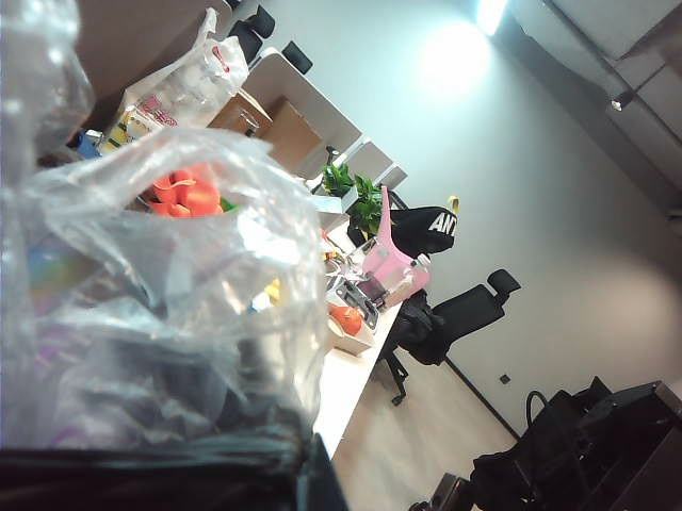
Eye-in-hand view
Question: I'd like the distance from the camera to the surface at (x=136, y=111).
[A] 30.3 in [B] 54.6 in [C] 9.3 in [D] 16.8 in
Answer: [A]

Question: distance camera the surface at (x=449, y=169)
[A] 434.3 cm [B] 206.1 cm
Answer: [A]

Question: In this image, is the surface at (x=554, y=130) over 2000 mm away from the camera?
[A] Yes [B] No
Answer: [A]

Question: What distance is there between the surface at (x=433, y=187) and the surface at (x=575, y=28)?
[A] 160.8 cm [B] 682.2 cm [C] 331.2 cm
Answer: [A]

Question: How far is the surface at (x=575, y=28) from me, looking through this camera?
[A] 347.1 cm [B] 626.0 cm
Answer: [A]

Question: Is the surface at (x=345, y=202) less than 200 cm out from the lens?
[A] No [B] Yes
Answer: [B]

